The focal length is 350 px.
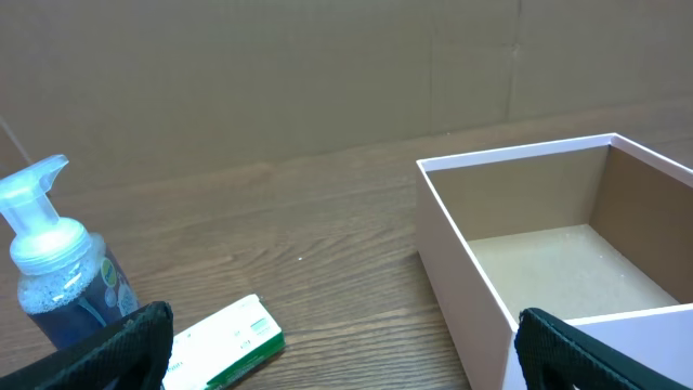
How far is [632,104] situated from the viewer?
64.1cm

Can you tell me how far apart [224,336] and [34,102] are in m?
0.510

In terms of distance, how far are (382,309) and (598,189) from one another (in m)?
0.242

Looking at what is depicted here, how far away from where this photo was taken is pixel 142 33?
19.23 inches

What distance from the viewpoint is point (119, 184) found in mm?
597

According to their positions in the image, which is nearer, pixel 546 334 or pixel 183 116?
pixel 546 334

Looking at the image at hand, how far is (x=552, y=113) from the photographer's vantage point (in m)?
0.645

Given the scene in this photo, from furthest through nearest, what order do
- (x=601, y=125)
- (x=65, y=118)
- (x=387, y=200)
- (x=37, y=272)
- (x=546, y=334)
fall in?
(x=601, y=125)
(x=65, y=118)
(x=387, y=200)
(x=37, y=272)
(x=546, y=334)

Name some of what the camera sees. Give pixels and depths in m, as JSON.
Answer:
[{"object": "blue pump bottle", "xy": [60, 275], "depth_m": 0.226}, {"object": "white-and-green soap packet", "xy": [222, 341], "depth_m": 0.263}]

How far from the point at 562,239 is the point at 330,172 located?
322 mm

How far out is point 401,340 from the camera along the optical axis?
278mm

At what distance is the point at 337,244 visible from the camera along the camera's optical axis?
39.3cm

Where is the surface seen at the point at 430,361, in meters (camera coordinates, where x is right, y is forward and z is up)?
(0.062, 0.260, -0.122)

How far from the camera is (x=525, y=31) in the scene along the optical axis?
565mm

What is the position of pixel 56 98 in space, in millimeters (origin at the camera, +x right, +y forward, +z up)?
(-432, 517, 146)

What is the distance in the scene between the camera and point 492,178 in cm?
33.9

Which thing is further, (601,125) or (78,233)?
(601,125)

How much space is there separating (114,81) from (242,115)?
0.613ft
